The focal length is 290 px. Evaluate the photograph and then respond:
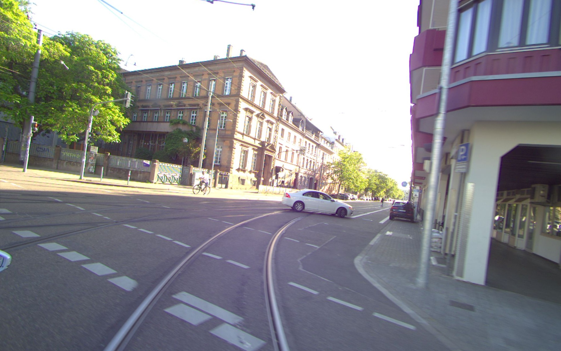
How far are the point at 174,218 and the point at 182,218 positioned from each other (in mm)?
258

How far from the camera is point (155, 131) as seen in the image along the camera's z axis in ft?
127

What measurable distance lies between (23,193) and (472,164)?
13374 millimetres

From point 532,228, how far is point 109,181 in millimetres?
24635

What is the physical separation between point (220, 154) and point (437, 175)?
108ft

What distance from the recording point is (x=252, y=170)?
39.4m

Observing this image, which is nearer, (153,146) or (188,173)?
(188,173)

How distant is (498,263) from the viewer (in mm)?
8886

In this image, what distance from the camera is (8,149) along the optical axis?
22.5 m

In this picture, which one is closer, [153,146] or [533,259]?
[533,259]

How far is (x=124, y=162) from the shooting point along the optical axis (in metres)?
24.1

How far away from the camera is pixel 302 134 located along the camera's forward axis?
55.0 metres

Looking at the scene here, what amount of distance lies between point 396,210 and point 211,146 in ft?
77.1

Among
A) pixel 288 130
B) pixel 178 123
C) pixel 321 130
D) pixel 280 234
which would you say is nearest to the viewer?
pixel 280 234

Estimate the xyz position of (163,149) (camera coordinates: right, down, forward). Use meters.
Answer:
(-14.10, -3.91, 34.33)

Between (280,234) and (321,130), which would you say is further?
(321,130)

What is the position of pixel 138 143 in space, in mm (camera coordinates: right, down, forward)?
(-22349, -5945, 44931)

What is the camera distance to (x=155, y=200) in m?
13.0

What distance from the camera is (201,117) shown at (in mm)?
37992

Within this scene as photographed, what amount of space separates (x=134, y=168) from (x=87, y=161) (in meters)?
3.63

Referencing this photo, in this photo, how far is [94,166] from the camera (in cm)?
2333

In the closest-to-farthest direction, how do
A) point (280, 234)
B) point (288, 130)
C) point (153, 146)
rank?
1. point (280, 234)
2. point (153, 146)
3. point (288, 130)

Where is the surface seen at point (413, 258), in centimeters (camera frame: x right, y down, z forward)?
(381, 209, 832)
